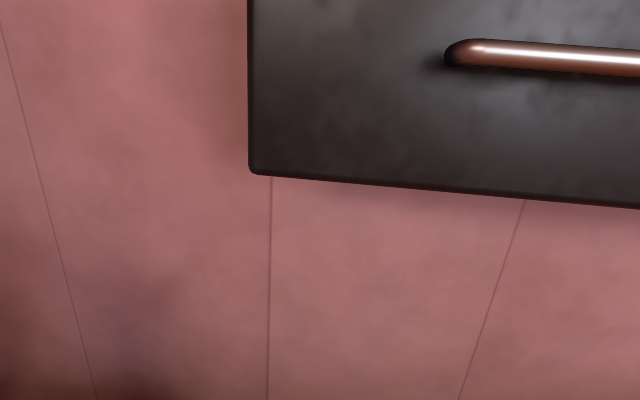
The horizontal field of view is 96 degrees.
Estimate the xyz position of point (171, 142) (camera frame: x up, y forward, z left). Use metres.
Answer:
(0.114, 0.572, 0.294)

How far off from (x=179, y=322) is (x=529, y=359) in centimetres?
86.1

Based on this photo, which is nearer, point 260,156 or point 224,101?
point 260,156

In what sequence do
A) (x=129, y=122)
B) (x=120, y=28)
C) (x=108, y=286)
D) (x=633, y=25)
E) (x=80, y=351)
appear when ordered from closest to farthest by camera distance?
(x=633, y=25)
(x=120, y=28)
(x=129, y=122)
(x=108, y=286)
(x=80, y=351)

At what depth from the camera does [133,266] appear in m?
0.676

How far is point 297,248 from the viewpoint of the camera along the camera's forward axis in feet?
2.078

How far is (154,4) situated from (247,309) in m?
0.642

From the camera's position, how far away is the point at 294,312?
2.270 ft

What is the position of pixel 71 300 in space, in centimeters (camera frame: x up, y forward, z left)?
(-25.1, 72.2, 62.2)

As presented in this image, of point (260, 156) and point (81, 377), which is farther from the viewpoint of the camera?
point (81, 377)

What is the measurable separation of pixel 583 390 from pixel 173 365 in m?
1.050

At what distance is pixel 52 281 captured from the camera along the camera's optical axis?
0.706m

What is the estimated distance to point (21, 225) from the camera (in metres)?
0.658

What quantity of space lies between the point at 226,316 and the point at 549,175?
27.52 inches

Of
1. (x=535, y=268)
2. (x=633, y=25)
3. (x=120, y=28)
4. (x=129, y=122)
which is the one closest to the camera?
(x=633, y=25)

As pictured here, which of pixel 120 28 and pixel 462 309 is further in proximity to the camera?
pixel 462 309

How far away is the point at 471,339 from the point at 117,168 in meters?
0.878

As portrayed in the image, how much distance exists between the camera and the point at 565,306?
64.0cm

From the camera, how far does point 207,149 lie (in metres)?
0.572

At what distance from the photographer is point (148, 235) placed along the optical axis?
64.6cm

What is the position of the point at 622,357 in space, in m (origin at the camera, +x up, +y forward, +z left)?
(-0.369, 0.676, -0.709)

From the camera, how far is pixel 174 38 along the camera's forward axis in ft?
1.670

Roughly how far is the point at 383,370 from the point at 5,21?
1.068 m
